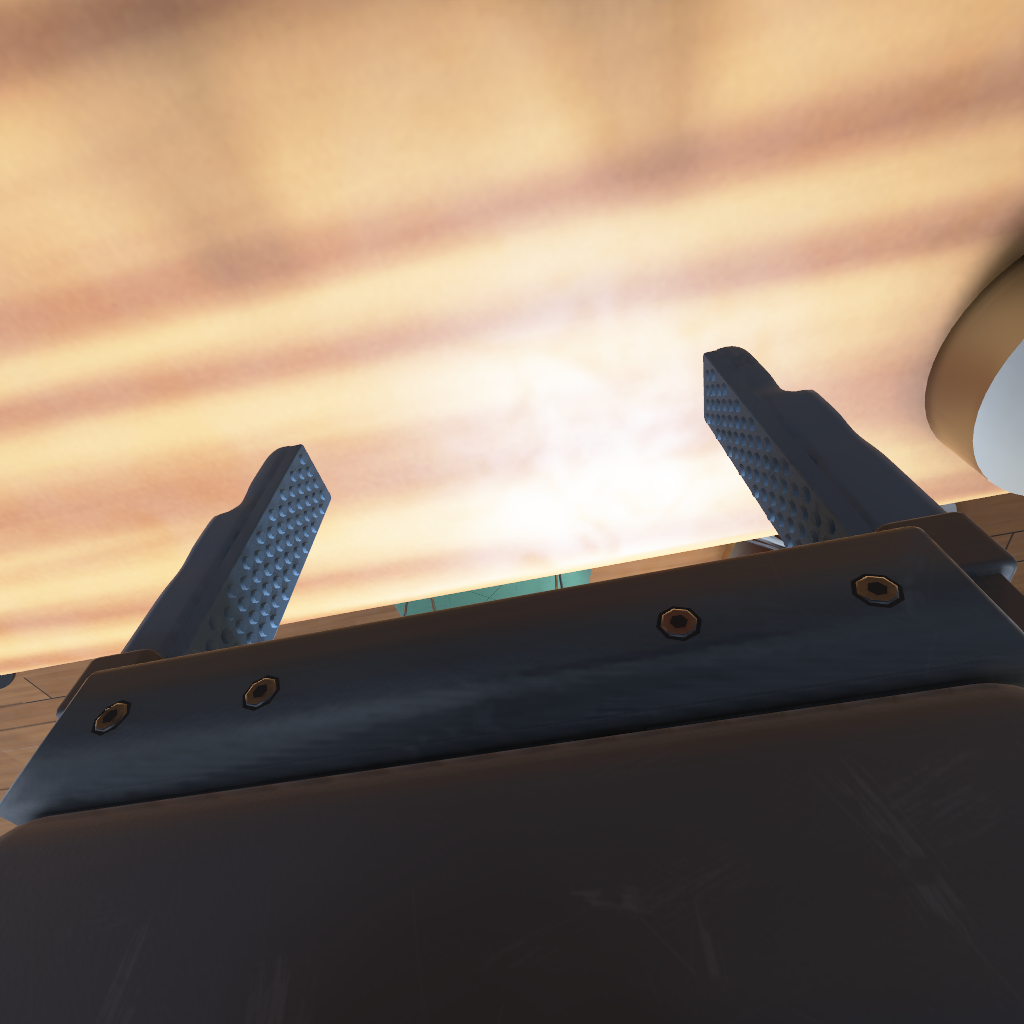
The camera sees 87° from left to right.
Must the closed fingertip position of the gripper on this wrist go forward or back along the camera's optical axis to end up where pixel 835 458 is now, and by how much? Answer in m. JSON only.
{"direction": "back", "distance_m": 0.058}

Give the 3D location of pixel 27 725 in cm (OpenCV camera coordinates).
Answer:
(-181.9, 80.2, 201.2)

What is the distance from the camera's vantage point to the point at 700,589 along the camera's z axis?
0.204 feet

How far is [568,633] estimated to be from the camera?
6.2cm

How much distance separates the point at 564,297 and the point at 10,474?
9.57 inches

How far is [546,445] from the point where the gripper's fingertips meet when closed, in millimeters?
77

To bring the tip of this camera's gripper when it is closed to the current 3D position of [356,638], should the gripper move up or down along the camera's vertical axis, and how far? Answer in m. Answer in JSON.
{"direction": "down", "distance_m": 0.039}

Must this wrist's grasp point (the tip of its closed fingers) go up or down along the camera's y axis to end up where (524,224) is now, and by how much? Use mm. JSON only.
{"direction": "up", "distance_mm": 71}

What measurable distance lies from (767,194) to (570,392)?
0.293 ft

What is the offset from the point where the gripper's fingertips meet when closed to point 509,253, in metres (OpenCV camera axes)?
(0.002, -0.064, 0.029)

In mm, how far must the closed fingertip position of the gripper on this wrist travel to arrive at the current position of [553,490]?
93

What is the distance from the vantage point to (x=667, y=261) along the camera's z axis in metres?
0.182

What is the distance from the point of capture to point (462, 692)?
0.193 ft

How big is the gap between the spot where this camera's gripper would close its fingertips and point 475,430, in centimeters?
7.2

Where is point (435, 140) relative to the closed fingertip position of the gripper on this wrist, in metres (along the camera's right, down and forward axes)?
(-0.020, -0.088, 0.009)

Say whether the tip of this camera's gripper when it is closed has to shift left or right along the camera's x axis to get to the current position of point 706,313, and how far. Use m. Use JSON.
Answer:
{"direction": "right", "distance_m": 0.073}

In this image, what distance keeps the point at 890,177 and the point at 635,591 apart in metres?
0.187

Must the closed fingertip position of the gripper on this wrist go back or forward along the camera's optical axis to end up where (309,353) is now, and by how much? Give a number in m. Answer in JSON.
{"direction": "forward", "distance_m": 0.048}

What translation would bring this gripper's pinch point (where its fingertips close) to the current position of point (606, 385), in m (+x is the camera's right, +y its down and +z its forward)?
(0.040, -0.027, 0.059)

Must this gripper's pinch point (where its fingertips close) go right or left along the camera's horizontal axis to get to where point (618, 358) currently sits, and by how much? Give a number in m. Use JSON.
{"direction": "right", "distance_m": 0.043}
